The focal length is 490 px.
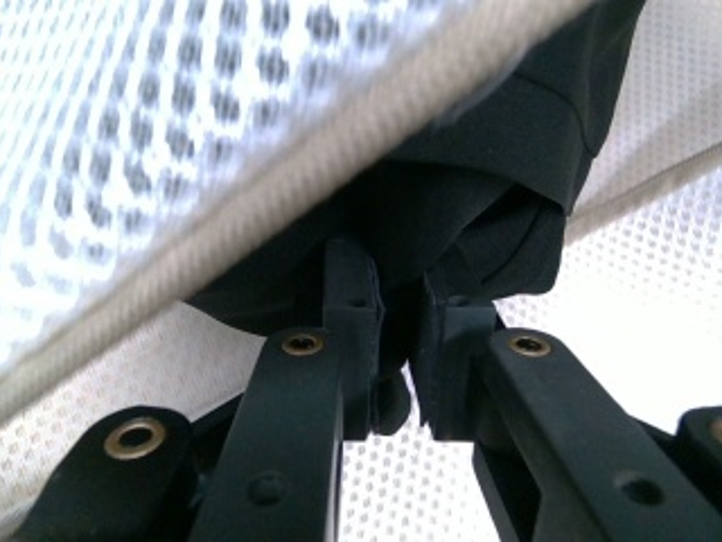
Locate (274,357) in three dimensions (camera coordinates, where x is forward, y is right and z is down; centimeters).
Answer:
(6.9, -1.2, 1.2)

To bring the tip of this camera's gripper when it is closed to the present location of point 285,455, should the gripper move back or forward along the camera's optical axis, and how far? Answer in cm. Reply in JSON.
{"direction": "back", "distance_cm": 6.0}

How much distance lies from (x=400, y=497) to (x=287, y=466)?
0.10 meters

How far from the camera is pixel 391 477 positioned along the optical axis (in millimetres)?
136

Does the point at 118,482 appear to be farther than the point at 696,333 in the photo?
No

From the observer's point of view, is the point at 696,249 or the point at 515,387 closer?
the point at 515,387

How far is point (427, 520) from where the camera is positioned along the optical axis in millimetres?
136

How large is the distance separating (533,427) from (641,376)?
126 mm

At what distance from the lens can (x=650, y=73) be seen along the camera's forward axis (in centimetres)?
19.1

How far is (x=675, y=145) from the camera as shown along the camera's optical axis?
183 mm

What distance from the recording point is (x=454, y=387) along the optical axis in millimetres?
80

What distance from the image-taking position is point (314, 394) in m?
0.06

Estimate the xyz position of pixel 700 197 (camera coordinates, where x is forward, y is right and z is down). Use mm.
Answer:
(174, 121, -26)

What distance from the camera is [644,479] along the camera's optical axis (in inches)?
1.90

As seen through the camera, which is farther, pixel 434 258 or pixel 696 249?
pixel 696 249

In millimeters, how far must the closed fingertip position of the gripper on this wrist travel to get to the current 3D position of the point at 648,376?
104

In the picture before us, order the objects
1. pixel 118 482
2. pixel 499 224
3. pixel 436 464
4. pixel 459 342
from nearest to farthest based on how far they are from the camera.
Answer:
pixel 118 482 < pixel 459 342 < pixel 499 224 < pixel 436 464

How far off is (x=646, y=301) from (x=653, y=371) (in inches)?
0.92

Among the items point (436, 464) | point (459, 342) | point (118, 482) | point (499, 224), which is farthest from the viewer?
point (436, 464)

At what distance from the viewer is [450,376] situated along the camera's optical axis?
79mm

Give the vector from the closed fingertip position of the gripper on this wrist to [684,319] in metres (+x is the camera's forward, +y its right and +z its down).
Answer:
(0.056, 0.102, 0.015)

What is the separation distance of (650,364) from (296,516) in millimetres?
155

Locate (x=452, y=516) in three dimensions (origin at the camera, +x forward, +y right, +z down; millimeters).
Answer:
(137, 26, 69)

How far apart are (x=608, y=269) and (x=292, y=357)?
0.446 feet

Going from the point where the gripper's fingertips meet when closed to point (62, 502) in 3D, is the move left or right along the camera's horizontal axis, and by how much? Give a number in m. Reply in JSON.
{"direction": "left", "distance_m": 0.038}

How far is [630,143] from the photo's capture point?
0.18 meters

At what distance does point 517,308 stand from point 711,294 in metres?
0.07
